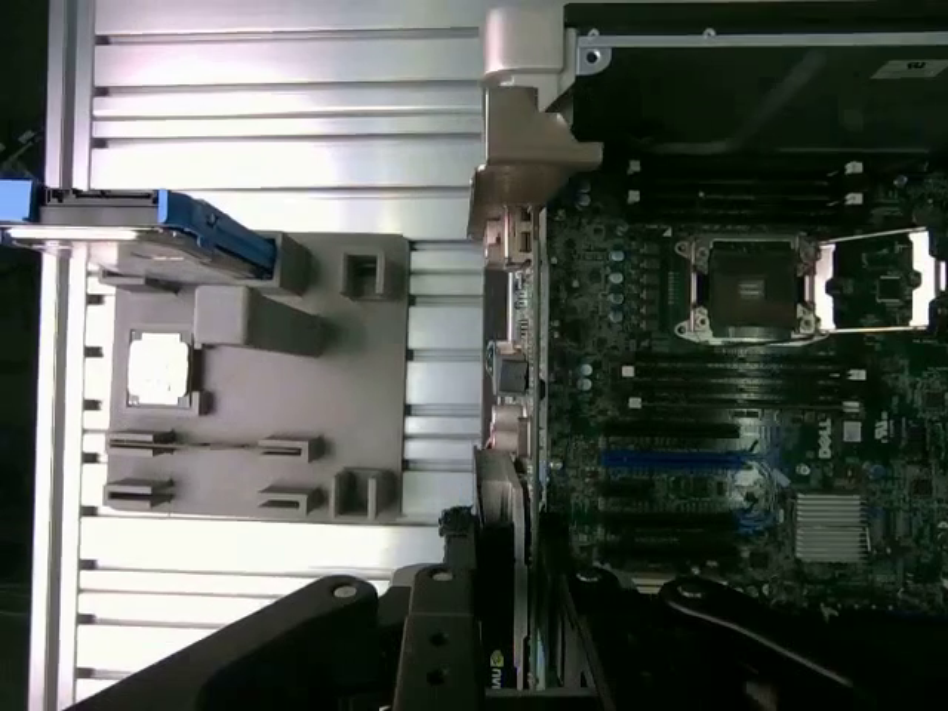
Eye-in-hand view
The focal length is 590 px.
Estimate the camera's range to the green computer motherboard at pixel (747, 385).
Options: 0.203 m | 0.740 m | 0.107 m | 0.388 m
0.388 m
